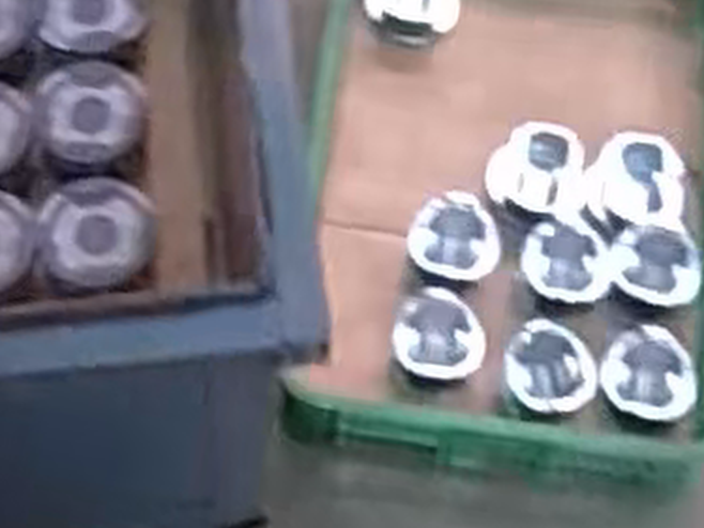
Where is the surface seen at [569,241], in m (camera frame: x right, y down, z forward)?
(0.214, -0.023, 1.475)

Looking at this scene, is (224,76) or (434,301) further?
(434,301)

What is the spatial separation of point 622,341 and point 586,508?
0.554 feet

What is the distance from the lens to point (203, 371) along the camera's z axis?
1076mm

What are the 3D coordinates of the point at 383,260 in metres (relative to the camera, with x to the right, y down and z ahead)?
(0.031, -0.004, 1.467)

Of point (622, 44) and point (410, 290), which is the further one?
point (622, 44)

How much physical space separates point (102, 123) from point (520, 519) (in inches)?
22.02

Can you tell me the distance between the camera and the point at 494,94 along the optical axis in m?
1.580

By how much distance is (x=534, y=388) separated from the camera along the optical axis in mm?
1410

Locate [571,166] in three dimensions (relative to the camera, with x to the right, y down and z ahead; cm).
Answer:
(22.3, -10.0, 152.1)

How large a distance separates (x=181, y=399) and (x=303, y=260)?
31.5 centimetres

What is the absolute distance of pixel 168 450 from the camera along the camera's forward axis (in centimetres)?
112.1

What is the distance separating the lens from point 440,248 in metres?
1.460

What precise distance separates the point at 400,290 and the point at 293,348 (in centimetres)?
67.2

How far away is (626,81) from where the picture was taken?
158.5cm

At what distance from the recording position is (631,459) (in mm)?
1353

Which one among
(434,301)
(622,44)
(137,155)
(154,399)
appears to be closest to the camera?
(154,399)

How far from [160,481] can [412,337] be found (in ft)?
1.193

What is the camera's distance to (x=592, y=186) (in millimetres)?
1505

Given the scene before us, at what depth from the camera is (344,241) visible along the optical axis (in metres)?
1.474

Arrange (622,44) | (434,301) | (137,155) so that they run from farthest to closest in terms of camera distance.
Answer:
(622,44) > (434,301) > (137,155)

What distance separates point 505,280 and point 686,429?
217mm
